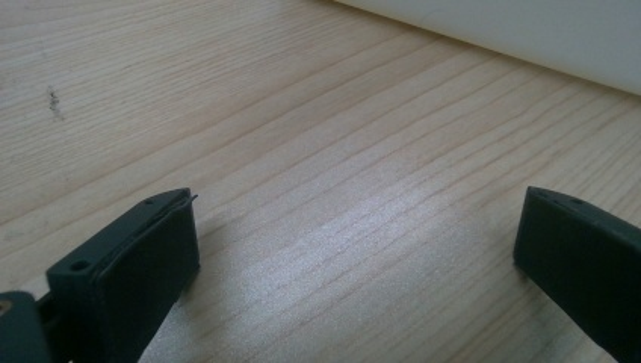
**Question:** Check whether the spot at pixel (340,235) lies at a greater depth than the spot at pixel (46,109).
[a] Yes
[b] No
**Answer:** b

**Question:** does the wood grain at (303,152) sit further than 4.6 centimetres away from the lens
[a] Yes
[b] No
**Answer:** a

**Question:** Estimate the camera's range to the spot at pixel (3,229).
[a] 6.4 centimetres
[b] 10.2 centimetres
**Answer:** b

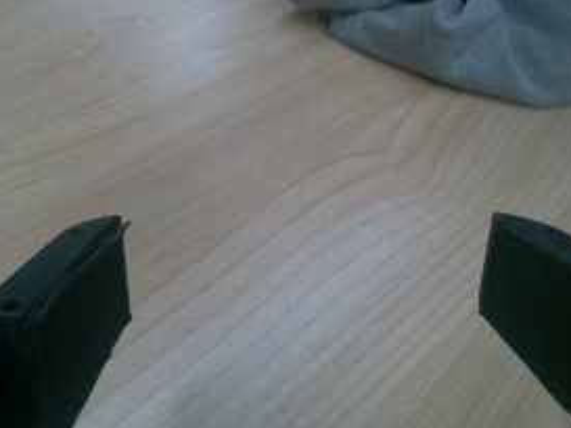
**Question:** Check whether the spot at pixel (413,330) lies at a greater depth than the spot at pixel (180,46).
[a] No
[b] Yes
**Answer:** a

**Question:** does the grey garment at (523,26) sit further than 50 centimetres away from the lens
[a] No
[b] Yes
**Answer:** a

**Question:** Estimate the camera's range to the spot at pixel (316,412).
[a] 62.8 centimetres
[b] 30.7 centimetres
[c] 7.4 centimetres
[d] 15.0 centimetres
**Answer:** d

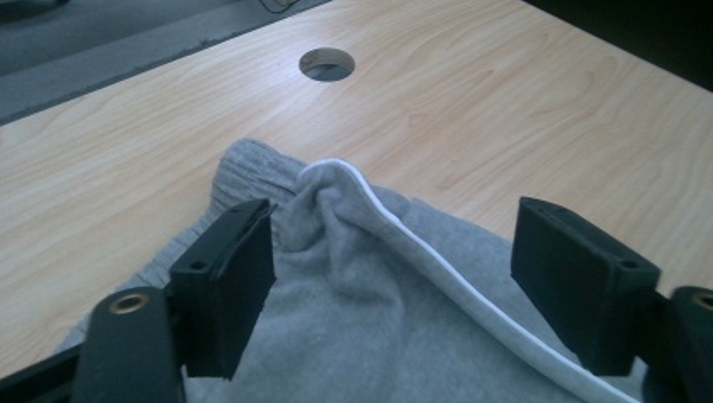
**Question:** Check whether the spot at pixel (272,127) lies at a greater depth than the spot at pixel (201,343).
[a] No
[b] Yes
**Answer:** b

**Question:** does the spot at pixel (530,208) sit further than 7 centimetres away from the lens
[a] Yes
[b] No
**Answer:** a

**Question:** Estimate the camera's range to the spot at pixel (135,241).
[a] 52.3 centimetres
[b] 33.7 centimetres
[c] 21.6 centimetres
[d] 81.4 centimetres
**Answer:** c

